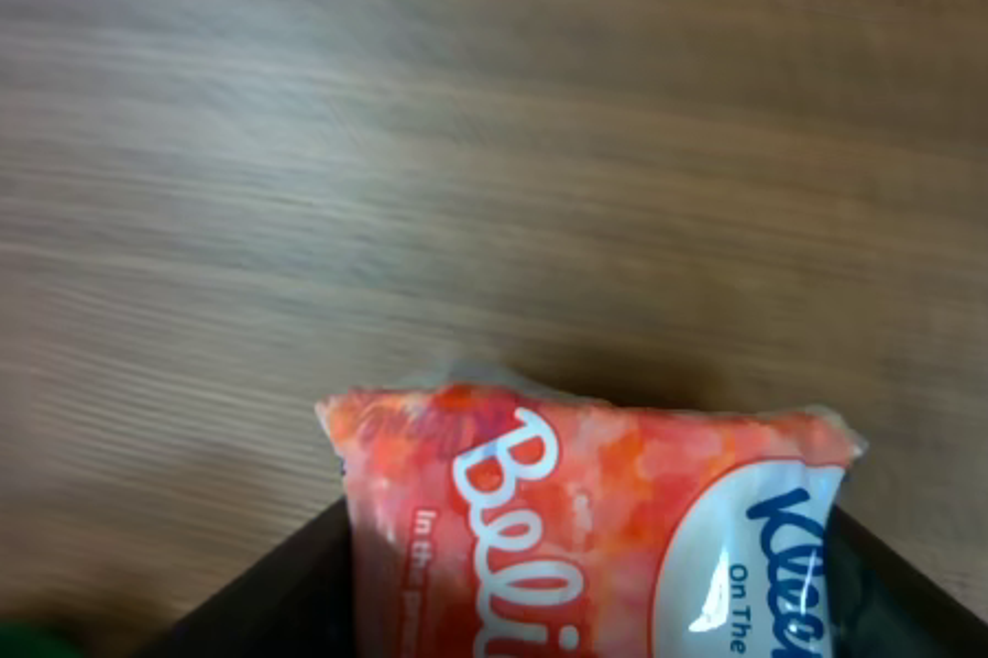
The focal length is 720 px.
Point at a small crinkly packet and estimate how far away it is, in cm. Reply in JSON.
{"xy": [586, 529], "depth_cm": 7.8}
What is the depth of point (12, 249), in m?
0.141
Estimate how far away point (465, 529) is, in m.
0.078
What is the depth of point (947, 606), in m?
0.064
